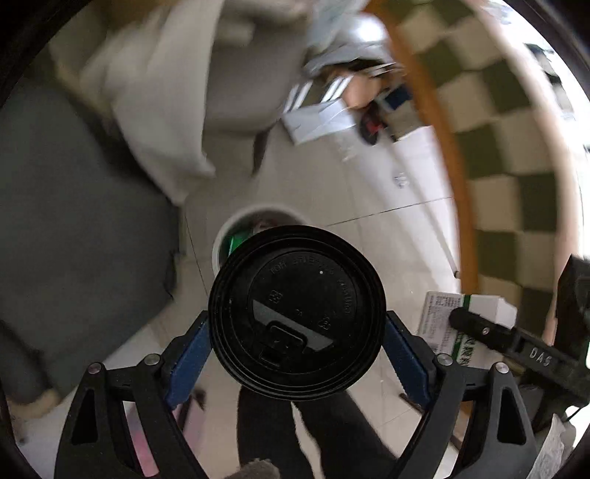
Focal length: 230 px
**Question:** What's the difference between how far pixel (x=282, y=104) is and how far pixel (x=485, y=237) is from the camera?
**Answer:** 9.1cm

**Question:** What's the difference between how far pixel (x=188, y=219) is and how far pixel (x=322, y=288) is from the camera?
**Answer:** 56.1cm

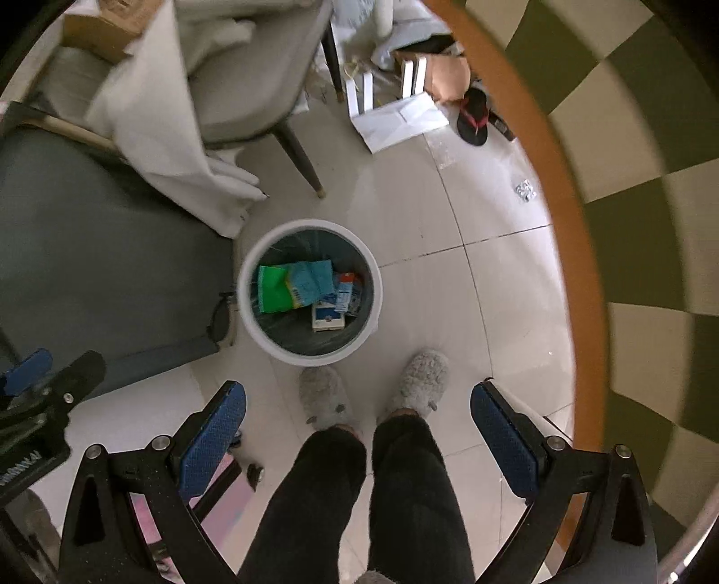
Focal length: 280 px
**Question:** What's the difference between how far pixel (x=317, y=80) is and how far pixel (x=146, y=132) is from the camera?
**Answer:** 41.0cm

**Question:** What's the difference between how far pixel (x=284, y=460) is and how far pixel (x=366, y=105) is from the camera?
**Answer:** 13.1cm

